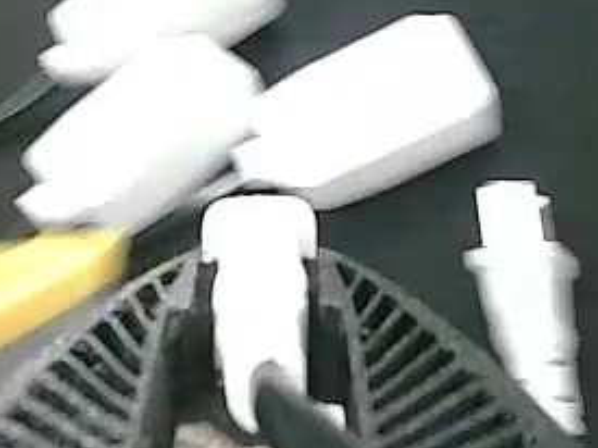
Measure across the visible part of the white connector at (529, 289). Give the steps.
True size ≈ 5.3 cm
Endpoints: (493, 184), (579, 433)
Size in pixels = √((579 − 493)² + (433 − 184)²) = 263 px
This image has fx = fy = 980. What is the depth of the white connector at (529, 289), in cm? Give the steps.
Depth = focal length × true size ÷ size in pixels = 980 × 5.3 ÷ 263 = 19.7 cm
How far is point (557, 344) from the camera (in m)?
0.197
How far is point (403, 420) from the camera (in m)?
0.095
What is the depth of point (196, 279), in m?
0.122
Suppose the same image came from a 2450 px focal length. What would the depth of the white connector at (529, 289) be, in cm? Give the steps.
Depth = focal length × true size ÷ size in pixels = 2450 × 5.3 ÷ 263 = 49.4 cm
